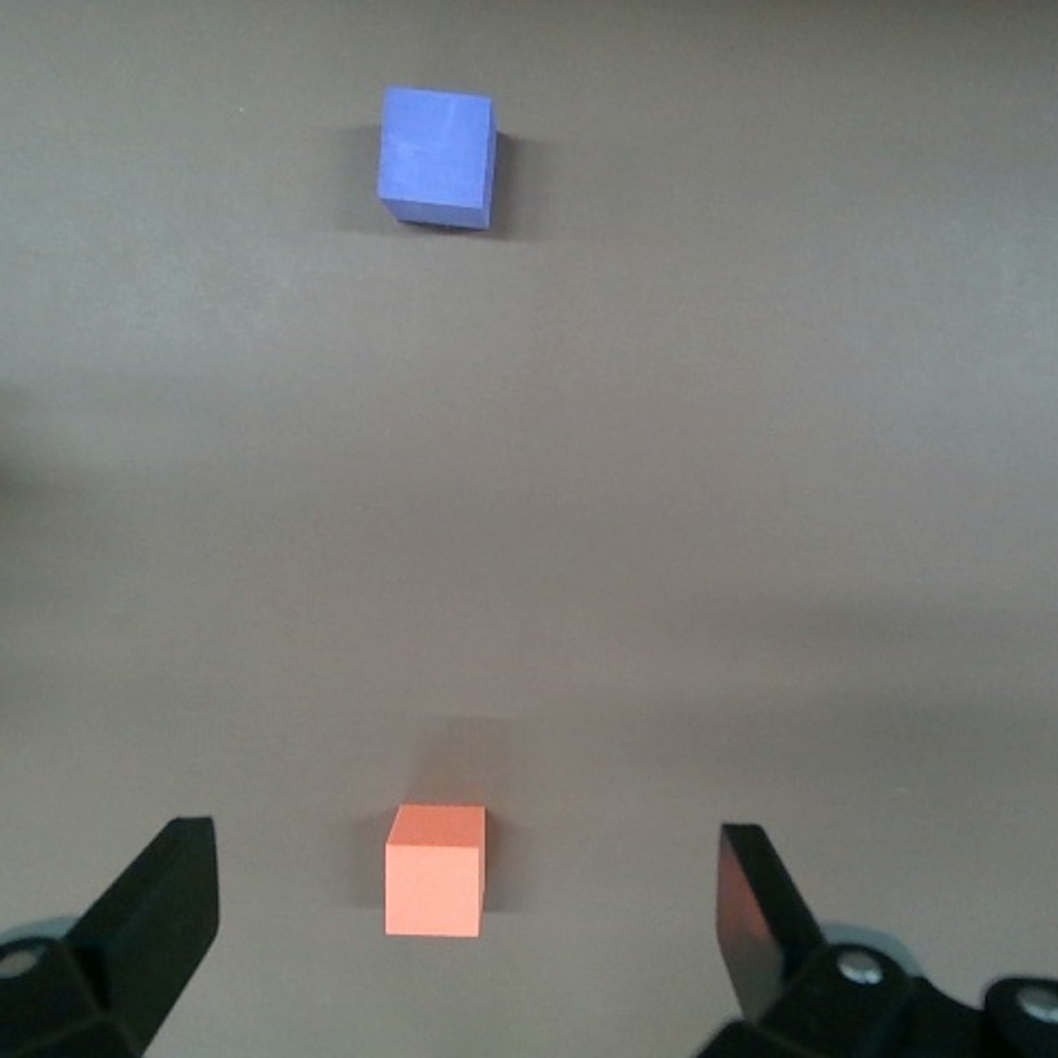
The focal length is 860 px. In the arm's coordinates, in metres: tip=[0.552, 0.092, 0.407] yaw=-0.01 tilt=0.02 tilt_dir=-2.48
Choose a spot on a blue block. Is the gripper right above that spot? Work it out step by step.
Blue block: pixel (441, 133)
Spot straight below the gripper: (518, 545)
Offset right in the picture ≈ -0.038 m
Offset up in the picture ≈ 0.242 m
Picture right, in the arm's axes = (cos(yaw), sin(yaw)) = (cos(-0.01), sin(-0.01)) = (1.000, -0.010)
Picture up, in the arm's axes = (-sin(yaw), cos(yaw)) = (0.010, 1.000)
Move = offset right × picture right + offset up × picture up = -0.038 × (1.000, -0.010) + 0.242 × (0.010, 1.000) = (-0.036, 0.242) m
Target = tip + move = (0.552, 0.092) + (-0.036, 0.242) = (0.516, 0.334) m
Length of the move = √((-0.036)² + 0.242²) = 0.245 m
Lined up (within 0.02 m)? 0.245 ≥ 0.02, so no
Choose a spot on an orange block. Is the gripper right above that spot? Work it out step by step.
Orange block: pixel (435, 849)
Spot straight below the gripper: (518, 545)
Offset right in the picture ≈ -0.054 m
Offset up in the picture ≈ -0.186 m
Picture right, in the arm's axes = (cos(yaw), sin(yaw)) = (cos(-0.01), sin(-0.01)) = (1.000, -0.010)
Picture up, in the arm's axes = (-sin(yaw), cos(yaw)) = (0.010, 1.000)
Move = offset right × picture right + offset up × picture up = -0.054 × (1.000, -0.010) + (-0.186) × (0.010, 1.000) = (-0.056, -0.185) m
Target = tip + move = (0.552, 0.092) + (-0.056, -0.185) = (0.496, -0.093) m
Length of the move = √((-0.056)² + (-0.185)²) = 0.193 m
Lined up (within 0.02 m)? 0.193 ≥ 0.02, so no
